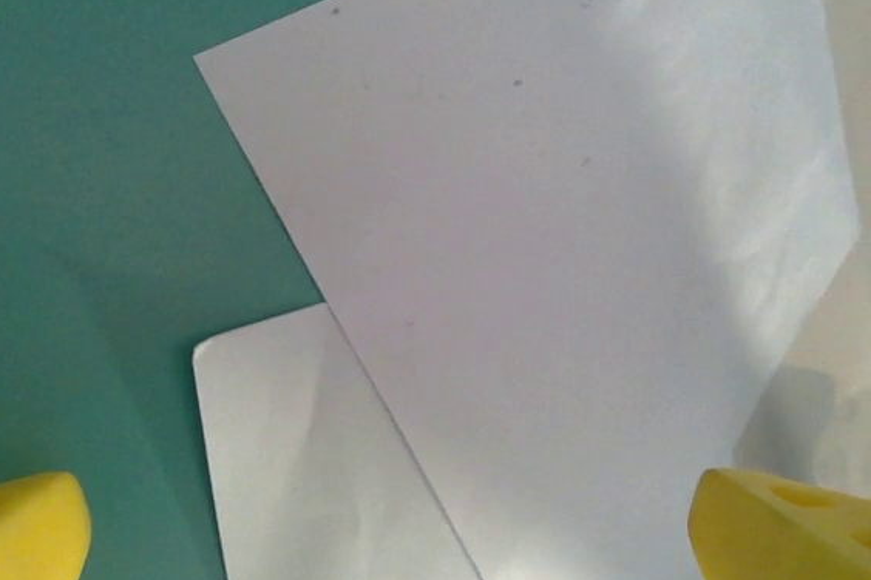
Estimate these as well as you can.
How much further along its pointing direction must the tool tip go to reach the level of the folder at <53, 184>?
A) 3 centimeters
B) 1 centimeter

A

What move in the plane at right angles to the fingers makes the tool tip face the folder at <53, 184> head-on?
A) right 6 centimeters, up 4 centimeters
B) left 6 centimeters, up 4 centimeters
C) left 6 centimeters, down 4 centimeters
D) right 6 centimeters, down 4 centimeters

B

